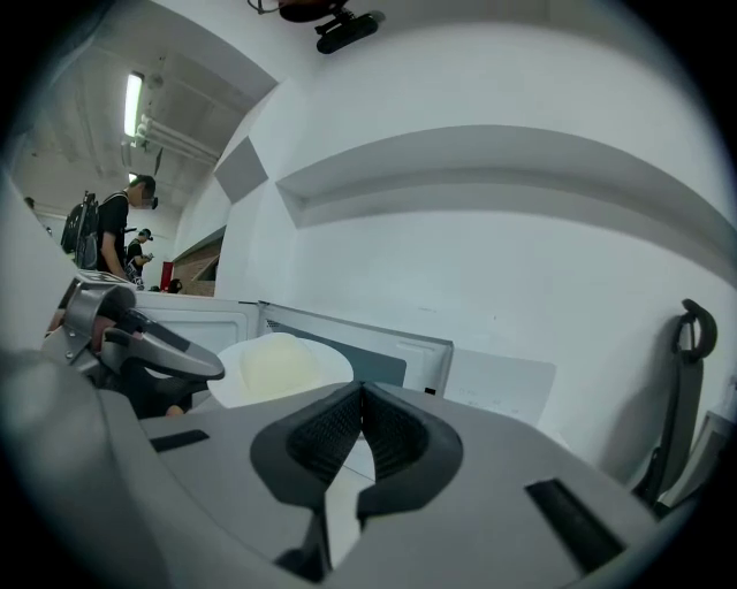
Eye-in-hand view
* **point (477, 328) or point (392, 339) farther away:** point (477, 328)
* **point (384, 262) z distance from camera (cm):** 52.1
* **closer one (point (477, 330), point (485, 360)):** point (485, 360)
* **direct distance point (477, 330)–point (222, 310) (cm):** 54.1
